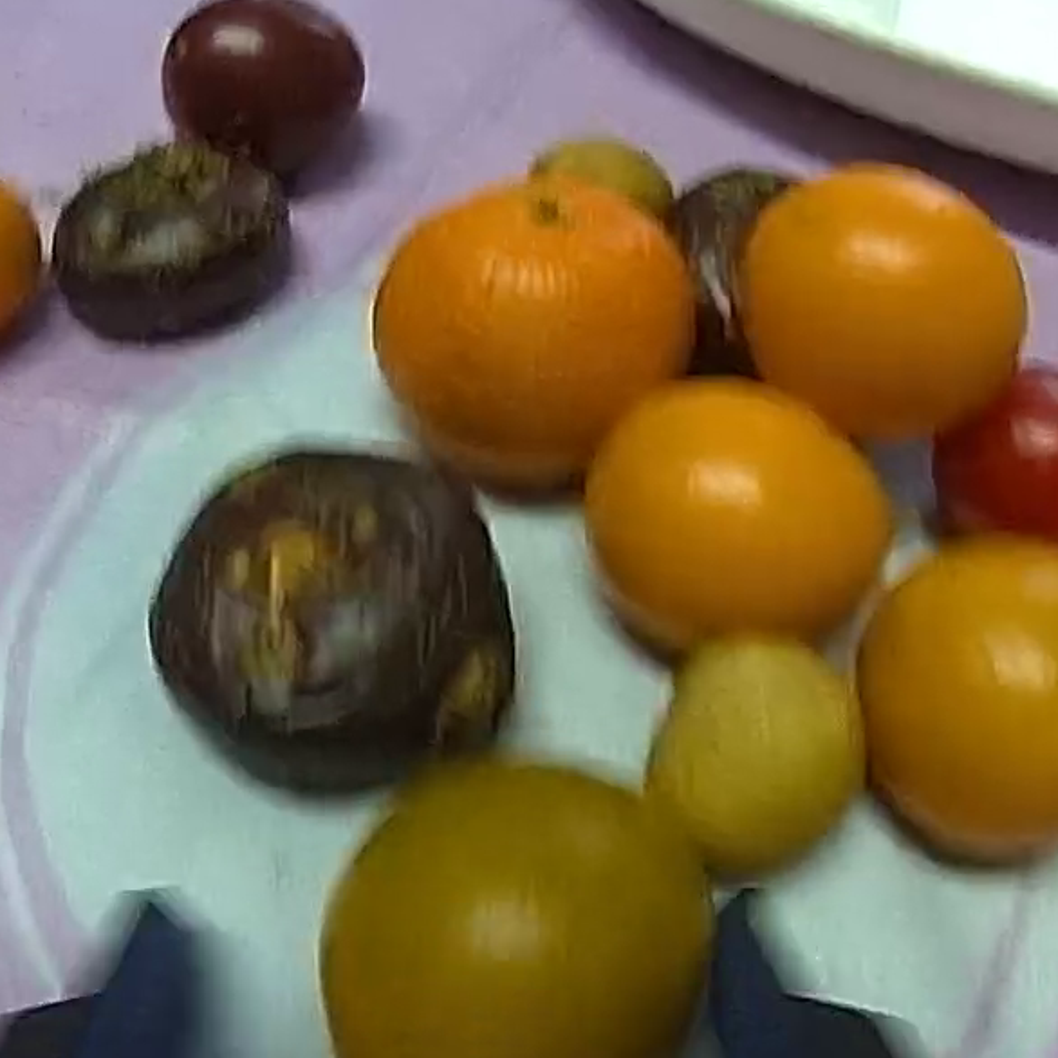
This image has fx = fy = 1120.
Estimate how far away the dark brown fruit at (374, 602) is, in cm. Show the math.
Real size: about 4.2 cm
Edge pixels: (164, 684), (496, 556)
Apparent size = sqrt((496 - 164)^2 + (684 - 556)^2) = 356 px
Distance from the camera = focal length * real size / apparent size = 1120 * 4.2 / 356 = 13.2 cm
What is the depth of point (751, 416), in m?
0.130
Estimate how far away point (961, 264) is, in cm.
12.5
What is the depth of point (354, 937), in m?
0.100
